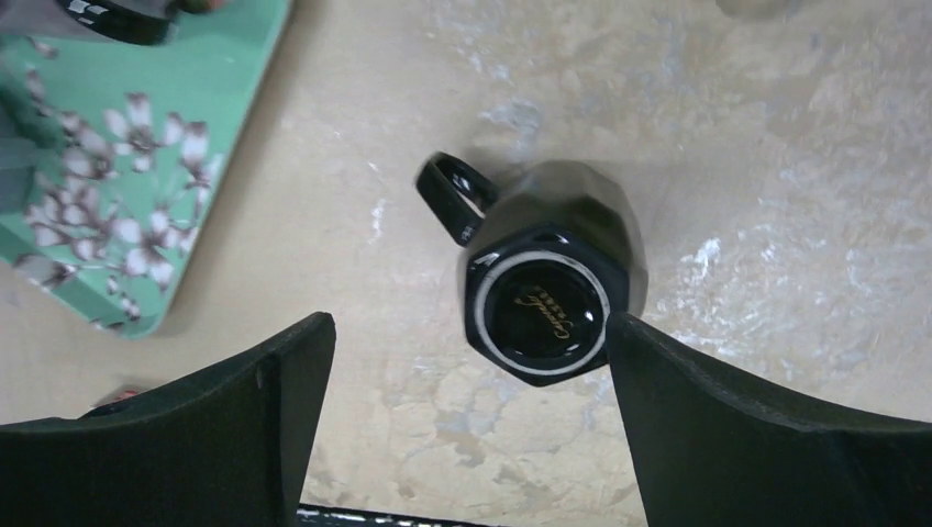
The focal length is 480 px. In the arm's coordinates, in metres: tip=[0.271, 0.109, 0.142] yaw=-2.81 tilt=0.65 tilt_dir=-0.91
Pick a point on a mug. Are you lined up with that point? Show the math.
Mug: pixel (552, 271)
Where the gripper would land if lowered vertically: (483, 299)
Offset right in the picture: about 0.023 m
Offset up in the picture: about 0.011 m
Picture right, in the arm's axes = (cos(yaw), sin(yaw)) = (cos(-2.81), sin(-2.81)) = (-0.946, -0.326)
Picture up, in the arm's axes = (-sin(yaw), cos(yaw)) = (0.326, -0.946)
Move = offset right * picture right + offset up * picture up = 0.023 * (-0.946, -0.326) + 0.011 * (0.326, -0.946) = (-0.018, -0.018) m
Goal = tip + move = (0.271, 0.109) + (-0.018, -0.018) = (0.253, 0.091) m
Distance to move = sqrt((-0.018)^2 + (-0.018)^2) = 0.025 m
Lined up (within 0.02 m)? 0.025 >= 0.02, so no
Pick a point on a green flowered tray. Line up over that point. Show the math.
Green flowered tray: pixel (134, 112)
Where the gripper would land if lowered vertically: (483, 299)
Offset right in the picture: about -0.249 m
Offset up in the picture: about 0.068 m
Picture right, in the arm's axes = (cos(yaw), sin(yaw)) = (cos(-2.81), sin(-2.81)) = (-0.946, -0.326)
Picture up, in the arm's axes = (-sin(yaw), cos(yaw)) = (0.326, -0.946)
Move = offset right * picture right + offset up * picture up = -0.249 * (-0.946, -0.326) + 0.068 * (0.326, -0.946) = (0.258, 0.017) m
Goal = tip + move = (0.271, 0.109) + (0.258, 0.017) = (0.529, 0.126) m
Distance to move = sqrt(0.258^2 + 0.017^2) = 0.259 m
Lined up to begin with (within 0.02 m)? 0.259 >= 0.02, so no
